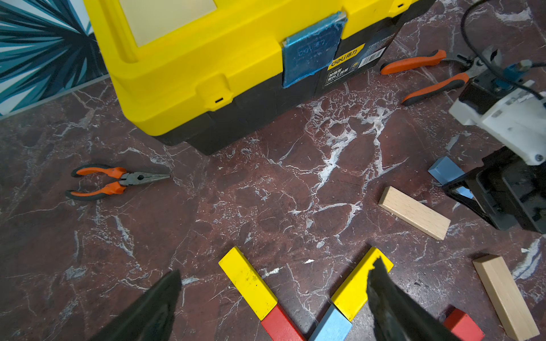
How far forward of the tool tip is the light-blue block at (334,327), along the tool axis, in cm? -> 7.0 centimetres
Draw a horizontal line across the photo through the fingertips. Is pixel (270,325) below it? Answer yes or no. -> yes
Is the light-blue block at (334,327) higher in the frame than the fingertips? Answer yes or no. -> no
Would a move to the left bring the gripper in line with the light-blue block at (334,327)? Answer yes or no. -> no
